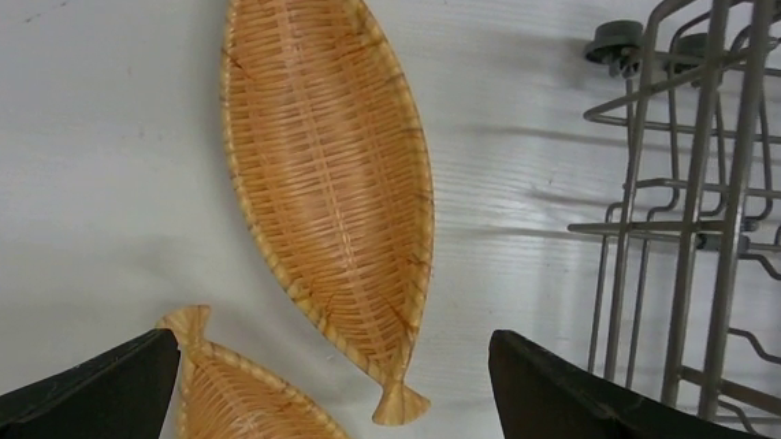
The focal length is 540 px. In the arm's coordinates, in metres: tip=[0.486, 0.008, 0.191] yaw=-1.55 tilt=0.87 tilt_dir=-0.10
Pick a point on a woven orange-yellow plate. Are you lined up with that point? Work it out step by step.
Woven orange-yellow plate: pixel (324, 142)
Where the gripper would land if it went straight down: (313, 306)
Offset right in the picture ≈ 0.009 m
Offset up in the picture ≈ 0.093 m
Picture right, in the arm's axes = (cos(yaw), sin(yaw)) = (cos(-1.55), sin(-1.55)) = (0.021, -1.000)
Picture up, in the arm's axes = (-sin(yaw), cos(yaw)) = (1.000, 0.021)
Move = offset right × picture right + offset up × picture up = 0.009 × (0.021, -1.000) + 0.093 × (1.000, 0.021) = (0.093, -0.007) m
Goal = tip + move = (0.486, 0.008) + (0.093, -0.007) = (0.579, 0.001) m
Length of the move = √(0.093² + (-0.007)²) = 0.093 m
Lined up (within 0.02 m)? 0.093 ≥ 0.02, so no
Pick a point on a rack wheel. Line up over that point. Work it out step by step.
Rack wheel: pixel (617, 43)
Where the gripper would land if it went straight down: (313, 306)
Offset right in the picture ≈ 0.173 m
Offset up in the picture ≈ 0.146 m
Picture right, in the arm's axes = (cos(yaw), sin(yaw)) = (cos(-1.55), sin(-1.55)) = (0.021, -1.000)
Picture up, in the arm's axes = (-sin(yaw), cos(yaw)) = (1.000, 0.021)
Move = offset right × picture right + offset up × picture up = 0.173 × (0.021, -1.000) + 0.146 × (1.000, 0.021) = (0.150, -0.170) m
Goal = tip + move = (0.486, 0.008) + (0.150, -0.170) = (0.636, -0.162) m
Length of the move = √(0.150² + (-0.170)²) = 0.227 m
Lined up to begin with (within 0.02 m)? 0.227 ≥ 0.02, so no
